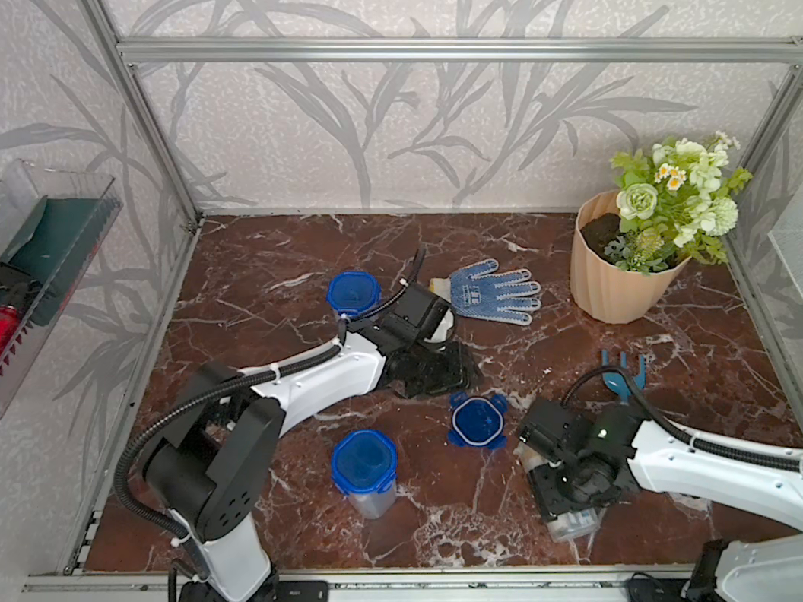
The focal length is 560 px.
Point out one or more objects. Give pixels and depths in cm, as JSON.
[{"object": "green mat in tray", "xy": [60, 234], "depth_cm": 77.5}, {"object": "aluminium frame post", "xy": [99, 7], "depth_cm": 88.7}, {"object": "green white artificial flowers", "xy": [676, 200], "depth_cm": 87.3}]
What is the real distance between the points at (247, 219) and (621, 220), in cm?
78.8
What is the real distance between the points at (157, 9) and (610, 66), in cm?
78.5
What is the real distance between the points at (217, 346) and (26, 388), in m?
0.418
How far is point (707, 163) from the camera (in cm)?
85.5
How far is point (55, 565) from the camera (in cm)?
83.5
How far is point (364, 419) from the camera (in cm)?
93.3
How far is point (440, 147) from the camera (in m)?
1.153
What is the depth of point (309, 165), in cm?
118.0
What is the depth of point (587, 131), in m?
1.125
